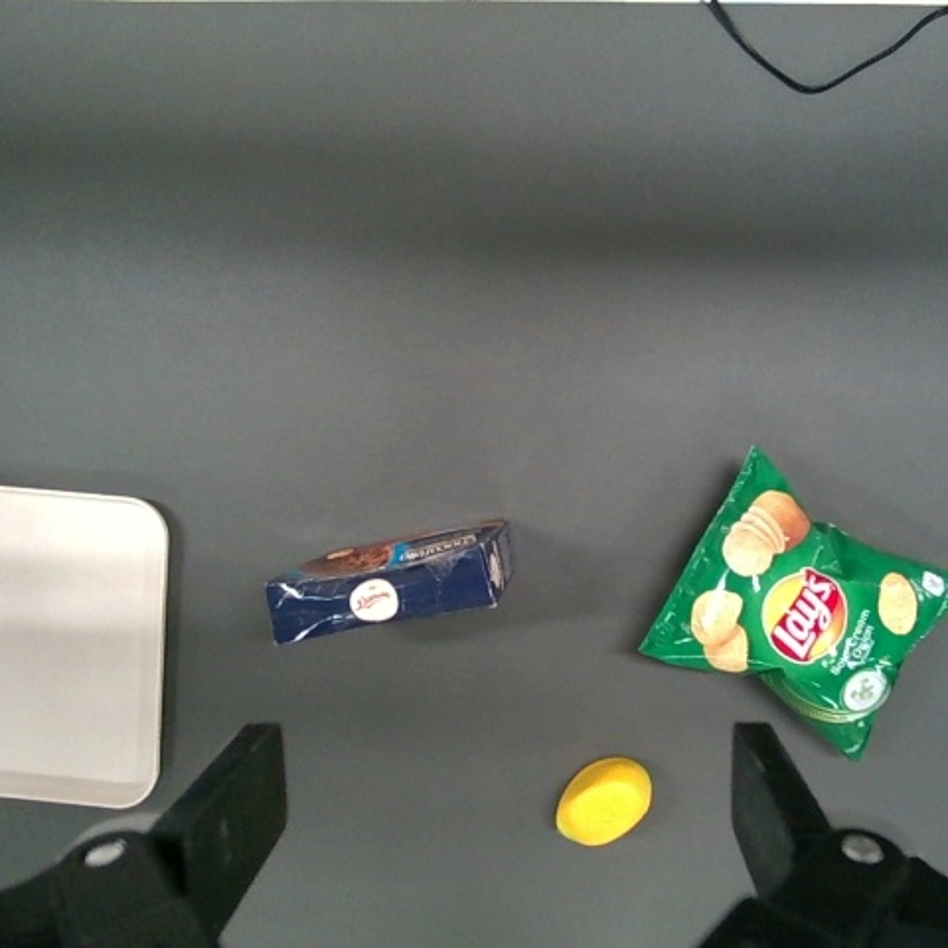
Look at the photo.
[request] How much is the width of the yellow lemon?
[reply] 7.7 centimeters.
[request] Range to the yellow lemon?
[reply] 59.2 centimeters.
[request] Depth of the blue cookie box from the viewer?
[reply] 47.4 centimeters.
